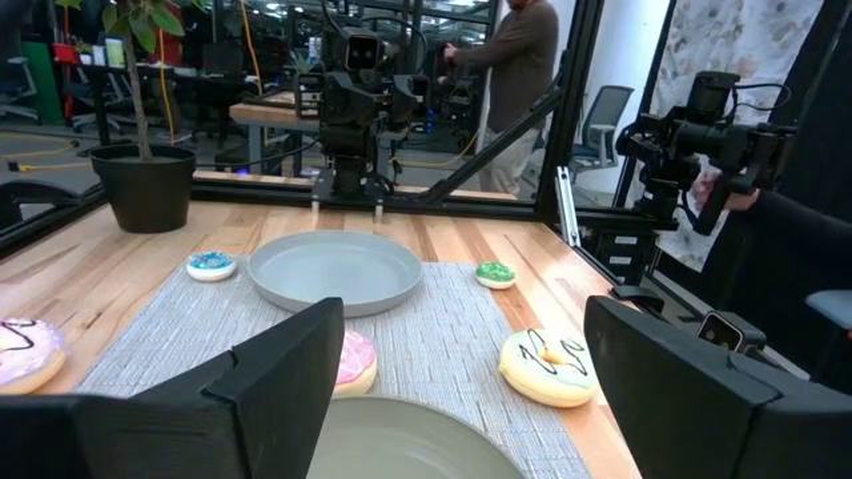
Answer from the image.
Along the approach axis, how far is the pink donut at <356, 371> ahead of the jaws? about 17.2 centimeters
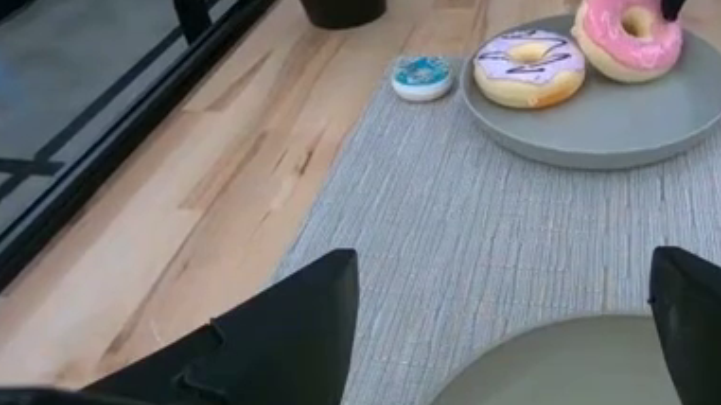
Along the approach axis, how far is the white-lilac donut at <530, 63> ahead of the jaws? about 35.8 centimeters
